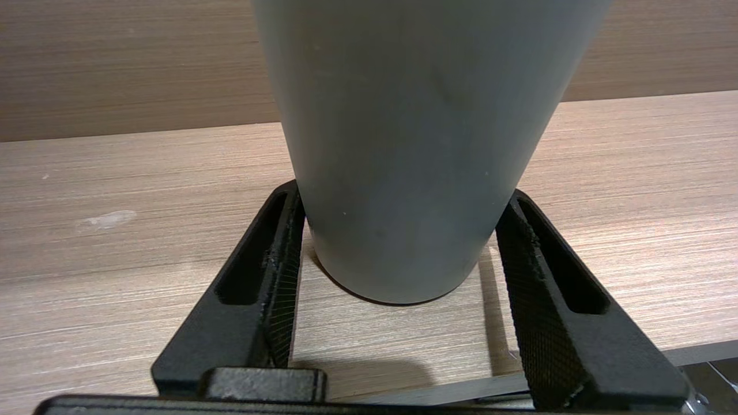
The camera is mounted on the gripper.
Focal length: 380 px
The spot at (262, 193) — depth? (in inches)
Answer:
The camera is 6.3 in from the spot at (262, 193).
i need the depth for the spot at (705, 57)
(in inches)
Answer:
8.5 in.
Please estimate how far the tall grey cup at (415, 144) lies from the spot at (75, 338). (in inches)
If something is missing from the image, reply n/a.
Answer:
It comes to 4.6 in.
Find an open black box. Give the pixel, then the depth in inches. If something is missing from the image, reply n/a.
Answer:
n/a
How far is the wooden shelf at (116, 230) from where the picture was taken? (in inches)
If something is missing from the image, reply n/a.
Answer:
Estimated at 5.6 in.
